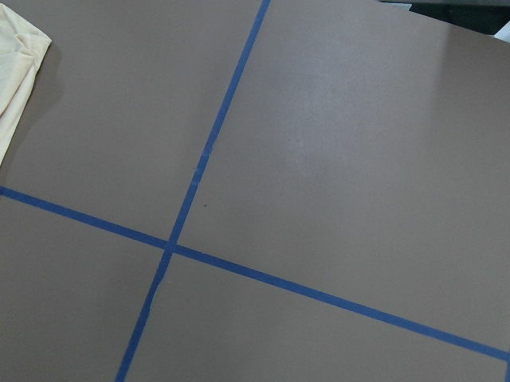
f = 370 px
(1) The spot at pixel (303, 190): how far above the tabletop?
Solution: roughly 0.0 centimeters
